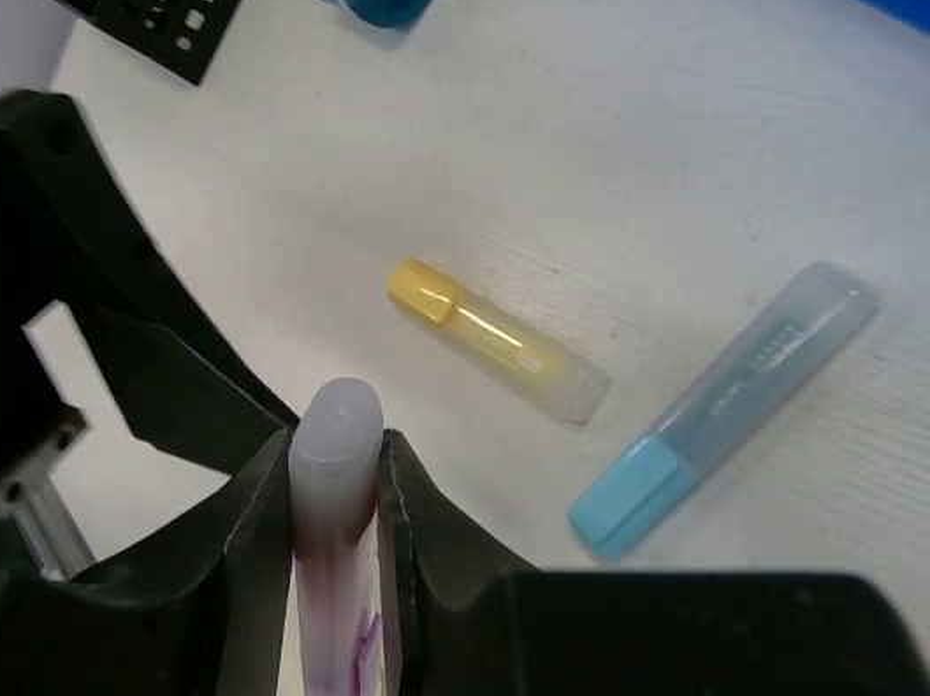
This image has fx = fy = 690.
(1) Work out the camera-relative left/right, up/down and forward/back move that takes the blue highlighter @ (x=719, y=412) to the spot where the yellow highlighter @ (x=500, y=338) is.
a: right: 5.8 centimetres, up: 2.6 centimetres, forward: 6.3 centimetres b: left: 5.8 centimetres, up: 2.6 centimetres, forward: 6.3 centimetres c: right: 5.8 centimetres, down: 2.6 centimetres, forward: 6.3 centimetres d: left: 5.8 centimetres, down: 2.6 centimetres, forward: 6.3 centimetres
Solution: b
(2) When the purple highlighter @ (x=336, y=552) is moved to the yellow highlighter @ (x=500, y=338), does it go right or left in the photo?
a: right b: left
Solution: a
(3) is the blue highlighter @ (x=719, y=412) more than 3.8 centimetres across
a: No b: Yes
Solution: a
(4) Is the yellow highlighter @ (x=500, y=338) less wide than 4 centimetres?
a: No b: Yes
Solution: b
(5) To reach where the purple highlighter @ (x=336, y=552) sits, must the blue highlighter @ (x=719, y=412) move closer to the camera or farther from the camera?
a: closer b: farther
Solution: a
